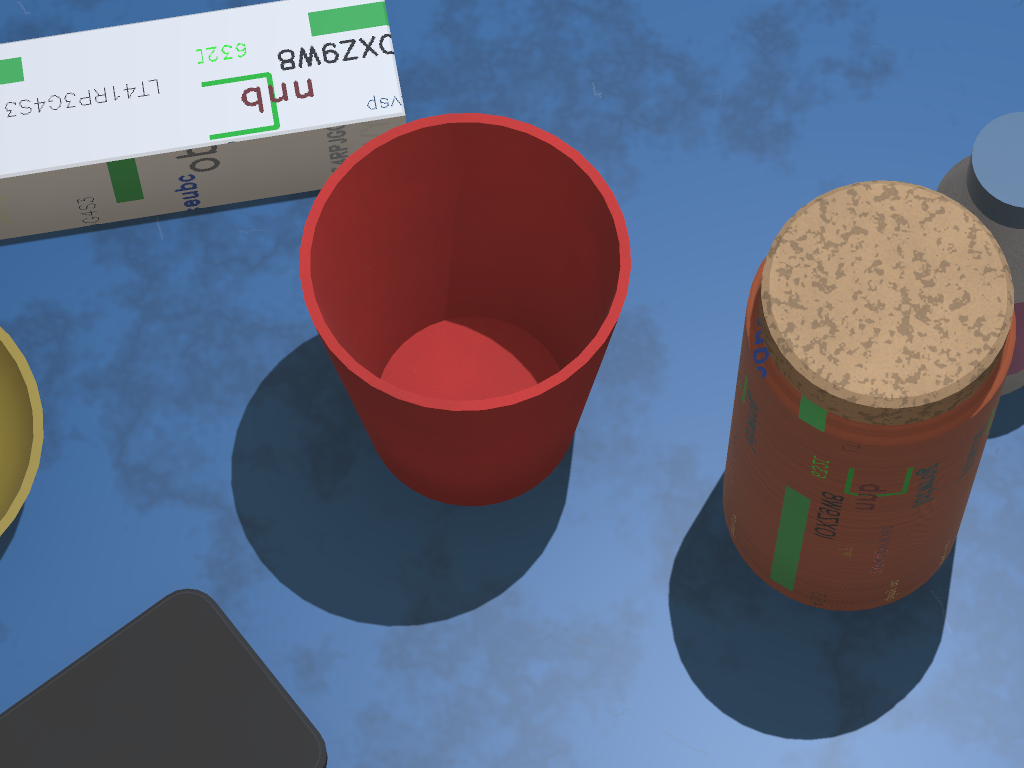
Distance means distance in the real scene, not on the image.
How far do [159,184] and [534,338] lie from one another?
0.409 ft

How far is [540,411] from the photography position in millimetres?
927

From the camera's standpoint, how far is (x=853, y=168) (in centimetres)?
105.3

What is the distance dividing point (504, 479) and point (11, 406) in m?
0.15

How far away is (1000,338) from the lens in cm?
86.4

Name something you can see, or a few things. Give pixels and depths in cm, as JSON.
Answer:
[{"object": "cup", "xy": [466, 298], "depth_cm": 102.0}]

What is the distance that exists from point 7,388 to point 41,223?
0.06 meters

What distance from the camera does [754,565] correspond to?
98.7cm

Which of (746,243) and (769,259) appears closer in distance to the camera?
(769,259)

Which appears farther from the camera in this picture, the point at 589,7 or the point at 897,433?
the point at 589,7

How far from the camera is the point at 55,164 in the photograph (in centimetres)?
101.0

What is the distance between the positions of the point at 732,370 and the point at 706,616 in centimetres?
8.1

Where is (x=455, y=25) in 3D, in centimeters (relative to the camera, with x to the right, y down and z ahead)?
(-1.8, -11.5, 107.5)

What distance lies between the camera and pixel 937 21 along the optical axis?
42.30 inches

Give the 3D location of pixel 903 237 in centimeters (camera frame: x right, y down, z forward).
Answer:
(10.2, -3.8, 87.5)

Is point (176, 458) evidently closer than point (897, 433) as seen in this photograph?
No

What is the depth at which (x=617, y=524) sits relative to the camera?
1.00 metres

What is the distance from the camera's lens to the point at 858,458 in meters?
0.88
